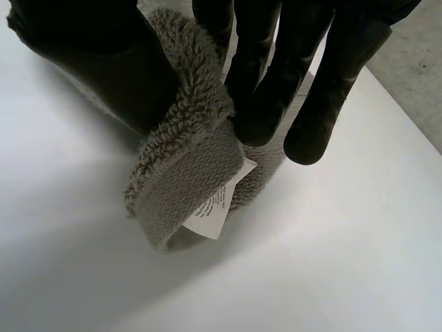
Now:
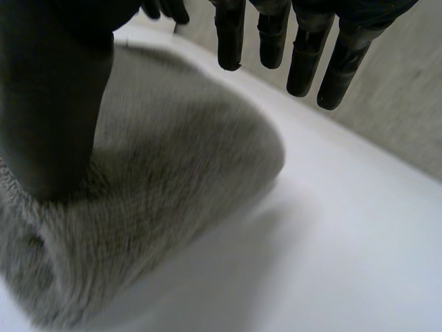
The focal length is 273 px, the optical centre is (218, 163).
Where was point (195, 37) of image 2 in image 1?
out of view
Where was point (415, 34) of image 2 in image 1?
out of view
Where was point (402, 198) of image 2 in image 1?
[356, 92]
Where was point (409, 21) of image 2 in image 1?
out of view
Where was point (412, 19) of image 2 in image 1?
out of view
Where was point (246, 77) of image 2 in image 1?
out of view
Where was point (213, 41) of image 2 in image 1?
out of view
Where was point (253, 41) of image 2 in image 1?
out of view
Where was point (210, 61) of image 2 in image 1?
out of view
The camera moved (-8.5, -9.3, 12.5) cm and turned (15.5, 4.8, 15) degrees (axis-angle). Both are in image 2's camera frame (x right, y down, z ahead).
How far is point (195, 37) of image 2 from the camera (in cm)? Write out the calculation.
Same point in image 1: out of view, so can't triangulate
Estimated depth ≈ 81.2 cm
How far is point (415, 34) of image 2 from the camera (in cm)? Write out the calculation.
Same point in image 1: out of view, so can't triangulate
Estimated depth ≈ 49.3 cm
